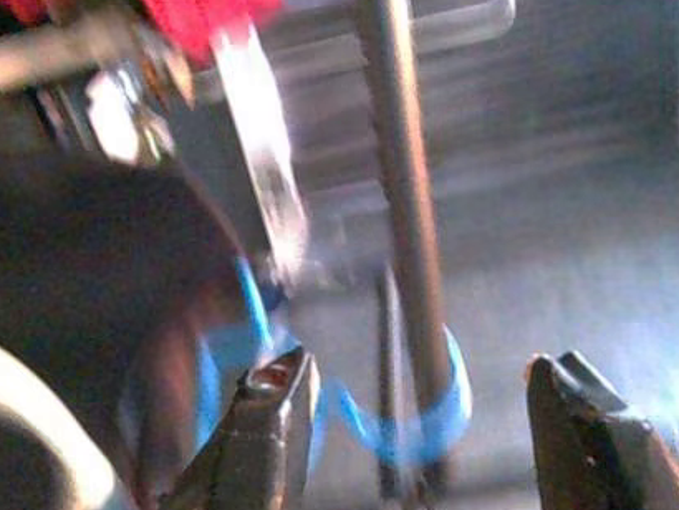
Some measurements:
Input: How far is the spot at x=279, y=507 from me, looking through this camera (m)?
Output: 0.071 m
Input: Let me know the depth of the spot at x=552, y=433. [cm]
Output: 9.0 cm
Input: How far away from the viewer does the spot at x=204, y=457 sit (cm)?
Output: 7.8 cm
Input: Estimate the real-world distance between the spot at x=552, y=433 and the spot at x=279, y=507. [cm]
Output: 4.1 cm
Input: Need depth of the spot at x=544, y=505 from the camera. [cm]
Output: 9.8 cm
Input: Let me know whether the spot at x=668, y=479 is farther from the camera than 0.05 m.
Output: yes
